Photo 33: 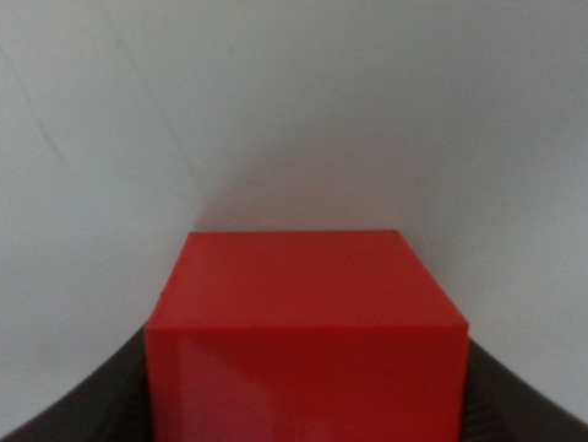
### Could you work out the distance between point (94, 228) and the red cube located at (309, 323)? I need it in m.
Roughly 0.068 meters

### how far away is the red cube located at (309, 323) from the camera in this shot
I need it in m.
Roughly 0.086 meters

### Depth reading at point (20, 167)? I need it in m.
Roughly 0.126 meters

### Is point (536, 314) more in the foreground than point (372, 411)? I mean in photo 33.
No

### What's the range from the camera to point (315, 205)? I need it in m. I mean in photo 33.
Roughly 0.131 meters

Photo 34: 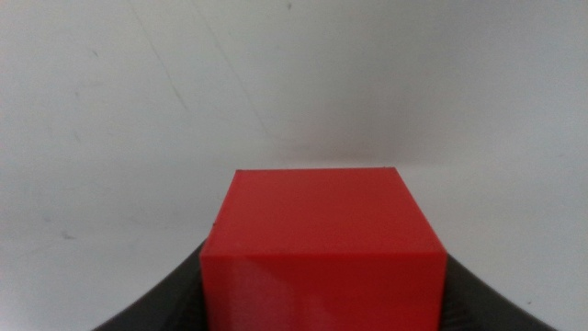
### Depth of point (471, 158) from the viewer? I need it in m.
Roughly 0.167 meters

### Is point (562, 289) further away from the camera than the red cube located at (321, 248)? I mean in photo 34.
Yes

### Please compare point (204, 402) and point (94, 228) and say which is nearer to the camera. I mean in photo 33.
Point (204, 402)

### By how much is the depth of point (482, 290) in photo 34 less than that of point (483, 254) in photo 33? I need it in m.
0.049 meters

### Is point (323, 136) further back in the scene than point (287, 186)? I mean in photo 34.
Yes

